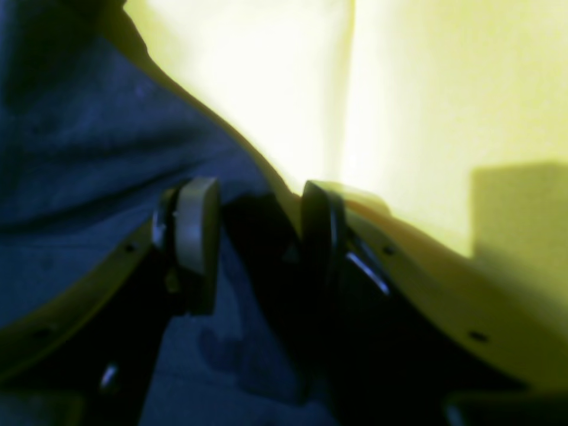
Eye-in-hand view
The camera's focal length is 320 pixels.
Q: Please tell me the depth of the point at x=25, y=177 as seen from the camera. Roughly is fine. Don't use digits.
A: Fifteen centimetres.
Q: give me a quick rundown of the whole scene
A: A close-up wrist view shows two dark, blurry gripper fingers coming in from the bottom over a folded navy fabric. The fabric covers the left side and lower middle, with a pale yellow surface filling the upper right. There's a shadow on the yellow surface at the right.
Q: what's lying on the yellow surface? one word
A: cloth
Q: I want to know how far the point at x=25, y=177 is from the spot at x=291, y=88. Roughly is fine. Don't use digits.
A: Thirteen centimetres.
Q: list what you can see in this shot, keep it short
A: dark gripper fingers, navy blue cloth, pale yellow surface
